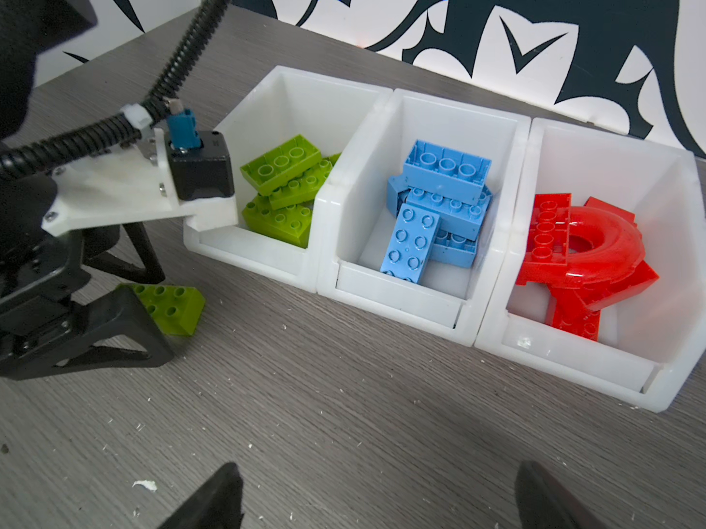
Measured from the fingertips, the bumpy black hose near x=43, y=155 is 183 mm away.
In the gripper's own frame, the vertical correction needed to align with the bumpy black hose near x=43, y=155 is 74 mm up.
